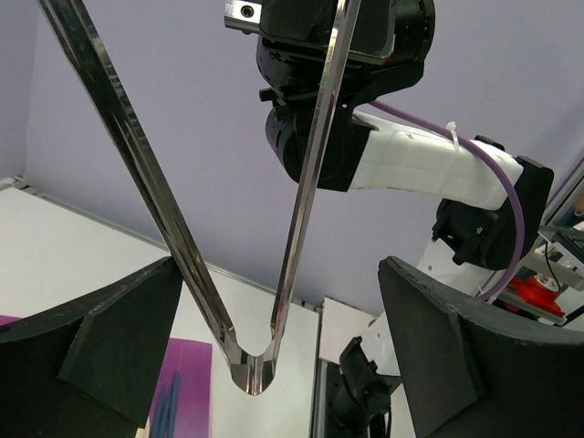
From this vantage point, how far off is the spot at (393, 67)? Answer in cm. 26.0 cm
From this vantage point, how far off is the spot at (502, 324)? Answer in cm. 7.5 cm
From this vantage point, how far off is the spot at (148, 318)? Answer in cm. 11.6 cm
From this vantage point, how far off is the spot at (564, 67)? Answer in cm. 57.4 cm
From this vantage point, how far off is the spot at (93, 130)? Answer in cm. 73.0 cm
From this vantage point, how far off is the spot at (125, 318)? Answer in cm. 10.1 cm
